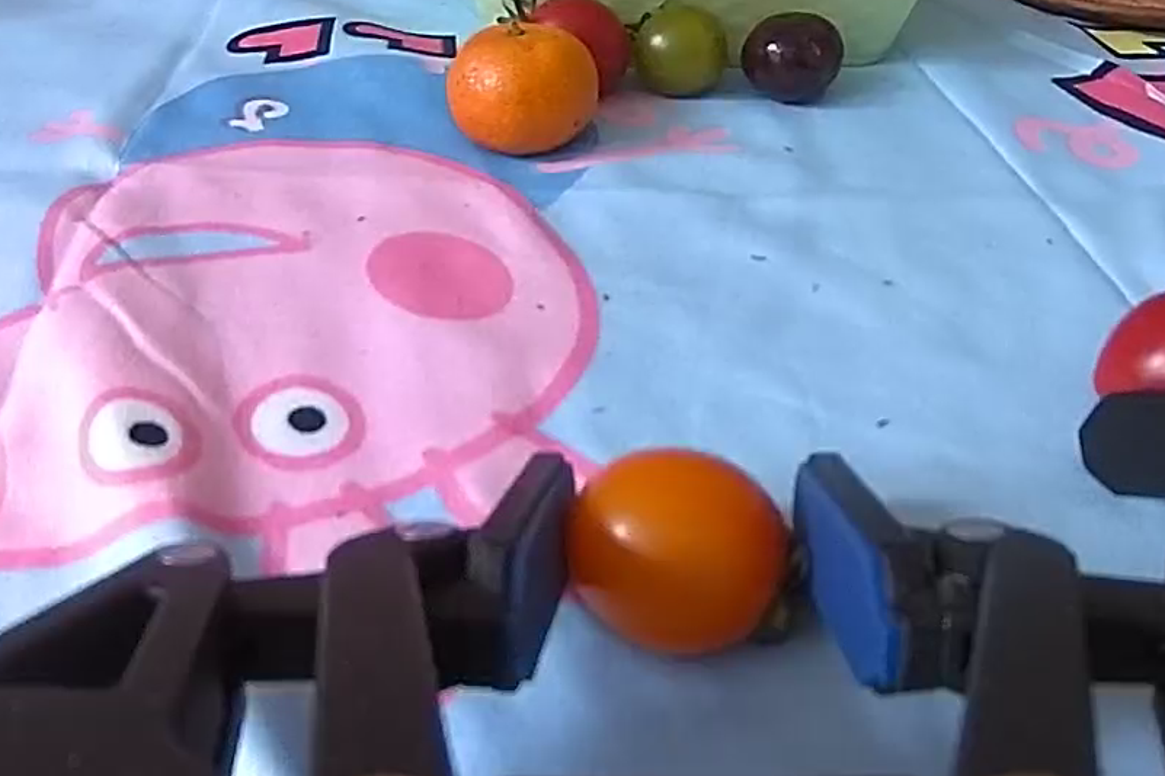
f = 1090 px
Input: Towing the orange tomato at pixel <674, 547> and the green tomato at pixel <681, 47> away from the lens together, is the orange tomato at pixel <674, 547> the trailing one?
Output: Yes.
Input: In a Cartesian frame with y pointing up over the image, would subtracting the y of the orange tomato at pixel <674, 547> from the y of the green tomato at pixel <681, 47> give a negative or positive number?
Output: Positive.
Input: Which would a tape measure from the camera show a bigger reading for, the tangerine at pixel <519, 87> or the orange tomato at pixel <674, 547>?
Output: The tangerine.
